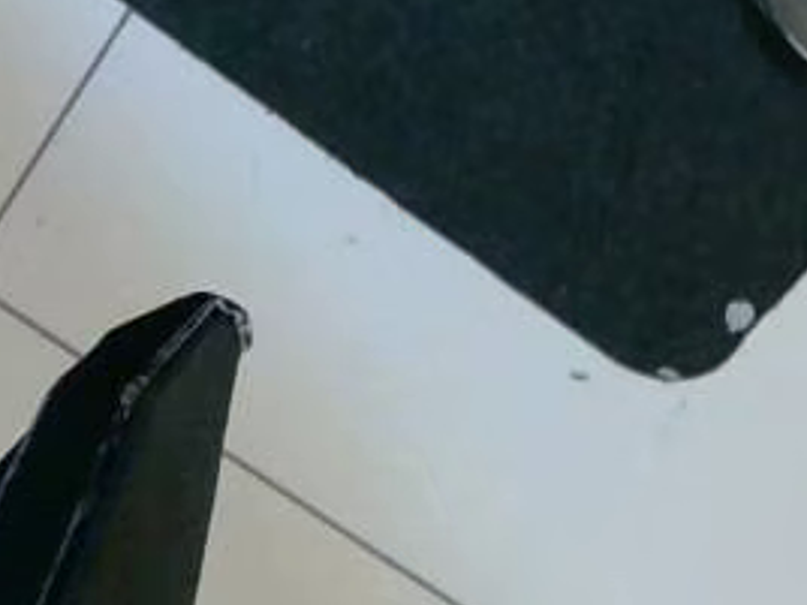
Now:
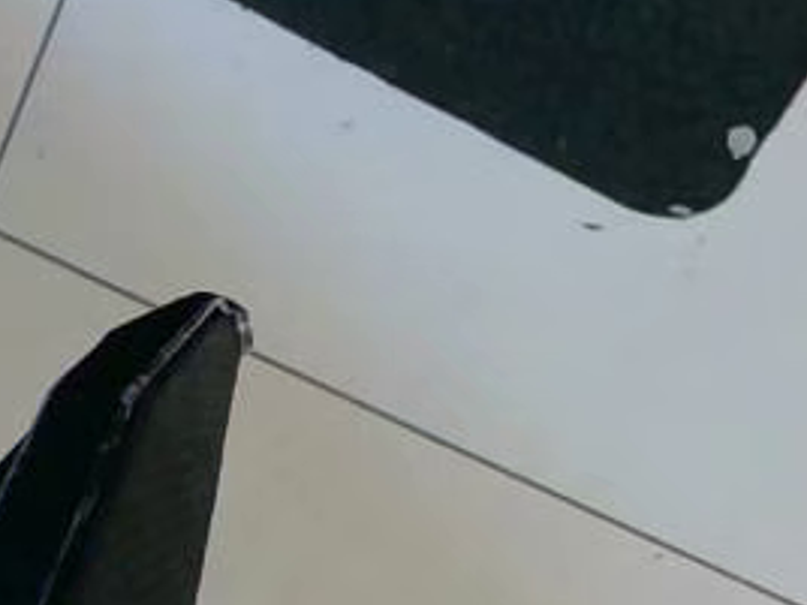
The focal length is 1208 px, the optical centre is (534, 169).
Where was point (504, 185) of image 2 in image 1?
[498, 322]
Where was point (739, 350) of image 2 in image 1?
[705, 518]
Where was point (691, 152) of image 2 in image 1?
[688, 318]
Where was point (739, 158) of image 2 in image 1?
[734, 331]
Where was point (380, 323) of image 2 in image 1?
[352, 439]
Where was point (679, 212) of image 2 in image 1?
[667, 375]
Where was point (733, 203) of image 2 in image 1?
[722, 374]
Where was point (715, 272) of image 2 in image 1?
[694, 438]
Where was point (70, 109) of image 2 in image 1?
[77, 183]
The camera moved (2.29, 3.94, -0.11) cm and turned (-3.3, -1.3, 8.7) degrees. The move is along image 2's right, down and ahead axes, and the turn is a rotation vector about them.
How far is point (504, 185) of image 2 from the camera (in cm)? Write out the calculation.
In image 1: (498, 322)
Lens distortion: small
With the camera's turn undone = (498, 322) rotated by (3.3, 1.3, -8.7) degrees = (544, 254)
Disparity in y = 254 - 185 = 69 px
Pixels from centre = 254 - 169 = 85 px
Depth = (focal length * move down - pixels from centre * move ahead) / disparity = (1208 * 3.94 - 85 * (-0.11)) / 69 = (4759.52 - (-9.35)) / 69 = 4768.87 / 69 = 69.1 cm
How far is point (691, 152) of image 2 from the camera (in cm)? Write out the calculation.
In image 1: (688, 318)
Lens distortion: small
With the camera's turn undone = (688, 318) rotated by (3.3, 1.3, -8.7) degrees = (731, 221)
Disparity in y = 221 - 152 = 69 px
Pixels from centre = 221 - 169 = 52 px
Depth = (focal length * move down - pixels from centre * move ahead) / disparity = (1208 * 3.94 - 52 * (-0.11)) / 69 = (4759.52 - (-5.72)) / 69 = 4765.24 / 69 = 69.1 cm
